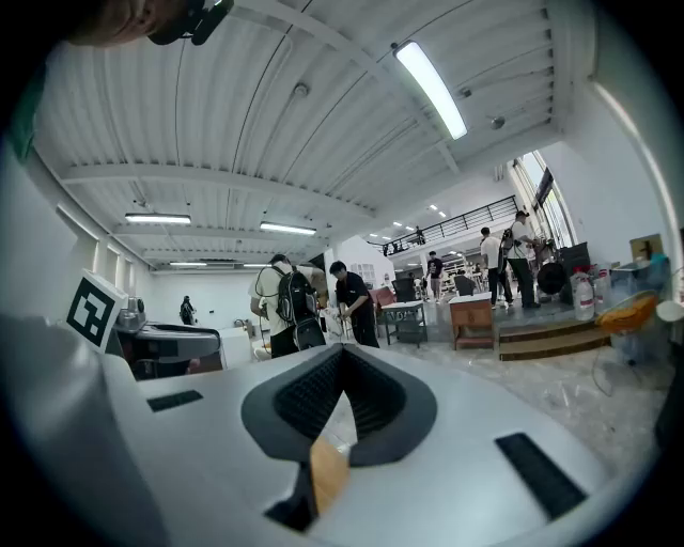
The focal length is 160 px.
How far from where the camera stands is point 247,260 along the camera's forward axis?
3381mm

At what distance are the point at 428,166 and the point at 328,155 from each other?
121.6cm

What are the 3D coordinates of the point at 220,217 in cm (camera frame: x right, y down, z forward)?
(-196.6, -84.9, 195.5)

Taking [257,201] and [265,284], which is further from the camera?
[257,201]

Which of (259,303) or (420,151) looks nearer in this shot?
(259,303)

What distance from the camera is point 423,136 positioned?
1.205 metres

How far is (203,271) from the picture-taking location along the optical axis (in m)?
2.995

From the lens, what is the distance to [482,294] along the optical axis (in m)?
1.678

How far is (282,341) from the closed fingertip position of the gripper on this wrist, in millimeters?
1037

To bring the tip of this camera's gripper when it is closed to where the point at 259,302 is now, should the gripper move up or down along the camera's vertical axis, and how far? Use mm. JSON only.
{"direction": "down", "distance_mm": 145}

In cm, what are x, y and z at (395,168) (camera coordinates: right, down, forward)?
(53.5, -126.6, 168.7)

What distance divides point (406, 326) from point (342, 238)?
2042mm

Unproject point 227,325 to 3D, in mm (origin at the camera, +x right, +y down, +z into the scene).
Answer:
(-2954, 1231, 3167)

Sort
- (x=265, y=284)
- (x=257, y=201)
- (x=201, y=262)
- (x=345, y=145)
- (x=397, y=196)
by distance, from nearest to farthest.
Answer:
1. (x=265, y=284)
2. (x=345, y=145)
3. (x=257, y=201)
4. (x=397, y=196)
5. (x=201, y=262)

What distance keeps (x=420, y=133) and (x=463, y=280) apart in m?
1.863

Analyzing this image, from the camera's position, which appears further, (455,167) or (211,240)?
(211,240)

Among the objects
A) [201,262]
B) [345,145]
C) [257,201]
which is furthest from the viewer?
[201,262]

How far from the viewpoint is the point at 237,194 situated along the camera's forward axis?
5.342ft

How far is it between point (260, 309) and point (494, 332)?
240.1 centimetres

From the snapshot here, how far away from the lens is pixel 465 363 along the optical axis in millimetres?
1354

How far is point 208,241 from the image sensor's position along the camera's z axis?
98.74 inches

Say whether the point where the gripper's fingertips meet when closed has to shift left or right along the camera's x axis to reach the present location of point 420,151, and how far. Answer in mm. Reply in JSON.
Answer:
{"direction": "right", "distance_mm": 752}

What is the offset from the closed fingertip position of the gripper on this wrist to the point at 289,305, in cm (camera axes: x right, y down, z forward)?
(-37.8, 14.2, 84.1)

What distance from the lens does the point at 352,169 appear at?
5.400 ft

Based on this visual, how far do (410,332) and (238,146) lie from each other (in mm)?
3052

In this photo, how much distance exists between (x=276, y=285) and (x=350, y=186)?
5.372ft

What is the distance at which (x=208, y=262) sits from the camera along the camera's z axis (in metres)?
3.062
